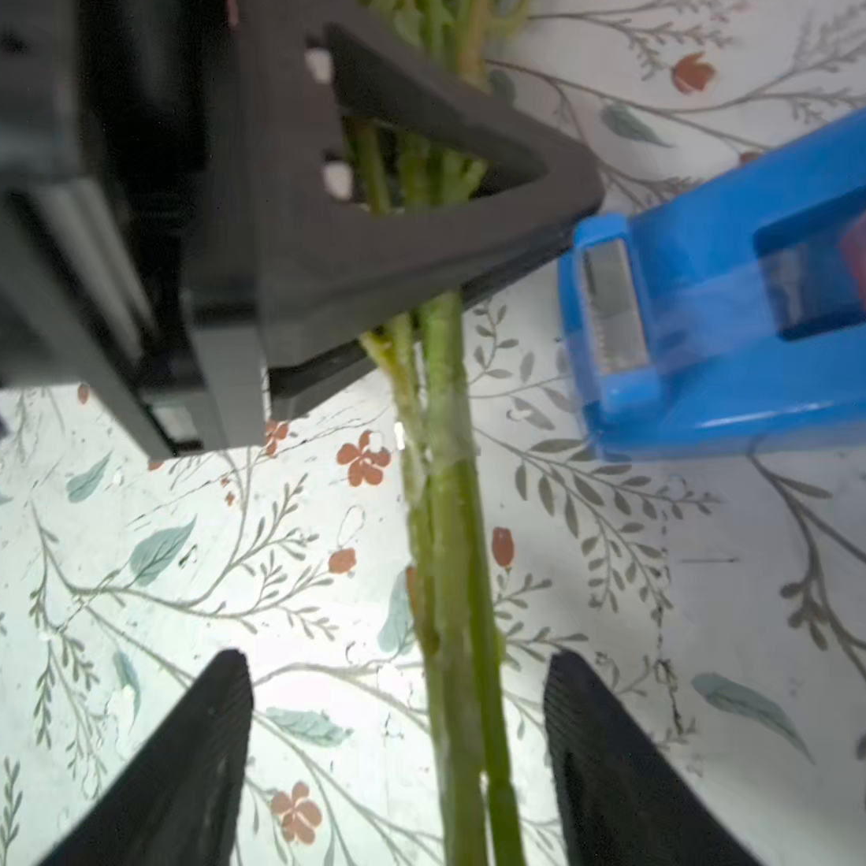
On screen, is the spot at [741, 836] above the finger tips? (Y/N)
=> N
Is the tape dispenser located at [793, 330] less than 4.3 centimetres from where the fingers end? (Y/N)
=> N
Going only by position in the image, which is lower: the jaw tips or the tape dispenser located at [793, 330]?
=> the jaw tips
